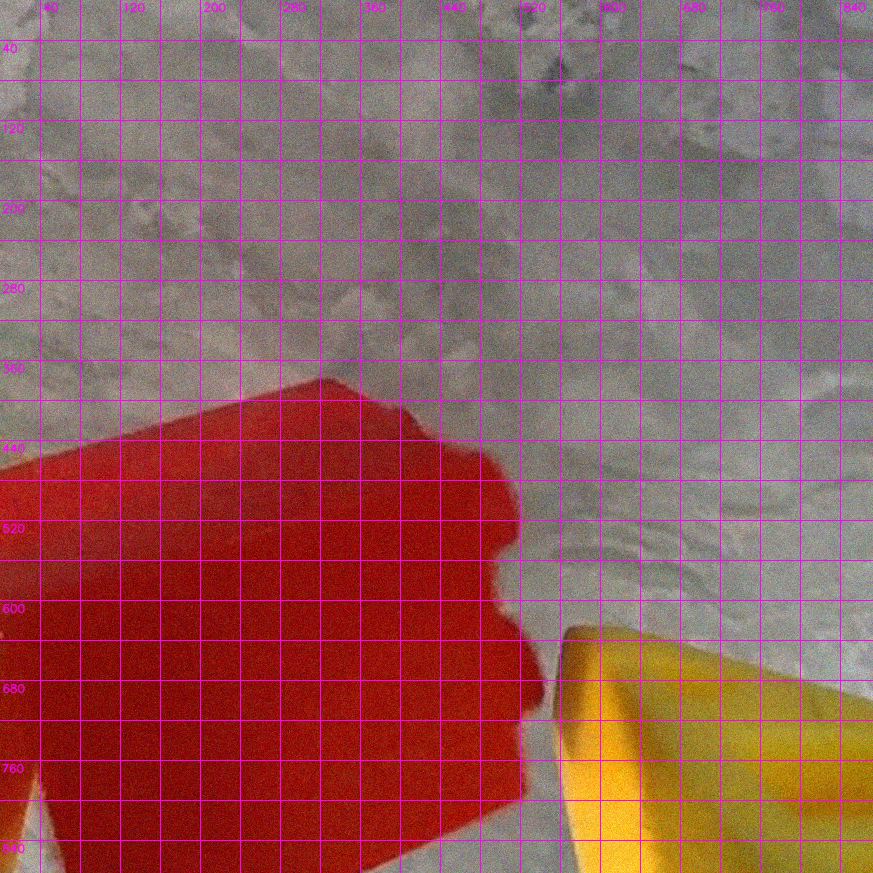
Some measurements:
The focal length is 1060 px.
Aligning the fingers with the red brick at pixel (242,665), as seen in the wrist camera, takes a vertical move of 0.4 inches up.
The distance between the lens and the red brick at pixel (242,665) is 3.2 inches.
